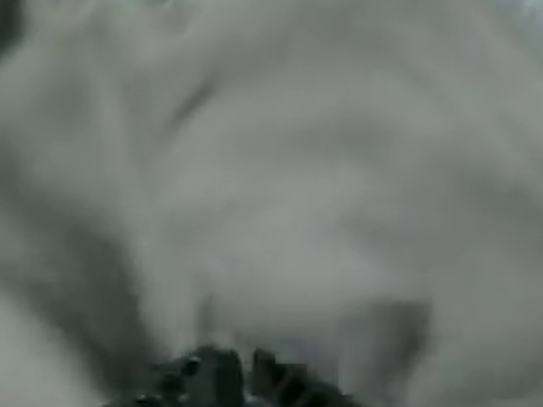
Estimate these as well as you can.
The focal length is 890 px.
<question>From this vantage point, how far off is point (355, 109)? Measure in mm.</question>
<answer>It's about 159 mm away.</answer>
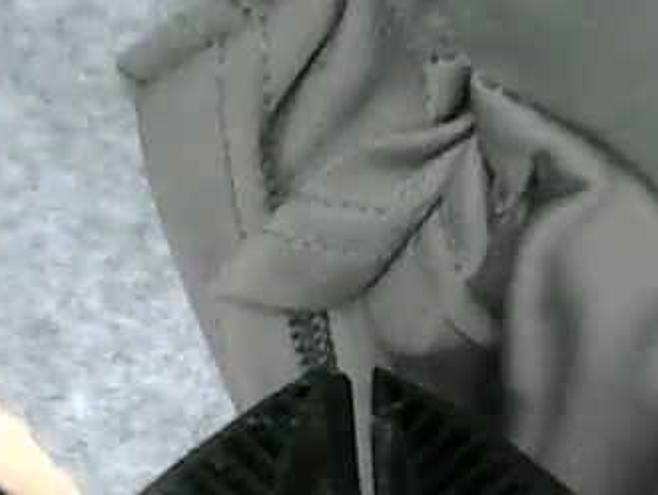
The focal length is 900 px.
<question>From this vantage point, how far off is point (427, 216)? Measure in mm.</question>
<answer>It's about 128 mm away.</answer>
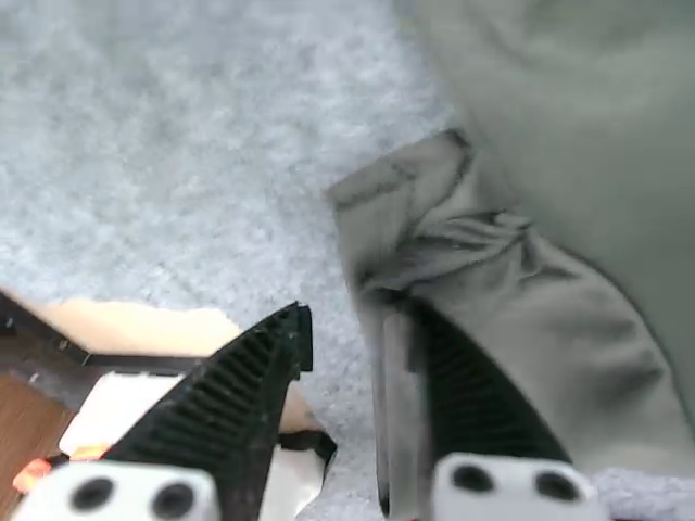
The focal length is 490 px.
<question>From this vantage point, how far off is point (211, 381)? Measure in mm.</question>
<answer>It's about 100 mm away.</answer>
